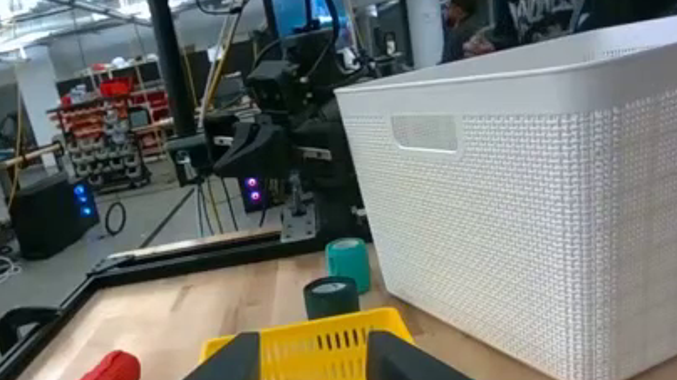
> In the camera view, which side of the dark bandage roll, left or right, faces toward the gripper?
left
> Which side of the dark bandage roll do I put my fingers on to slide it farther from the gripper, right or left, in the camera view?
left
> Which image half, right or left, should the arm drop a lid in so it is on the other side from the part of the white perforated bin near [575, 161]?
left
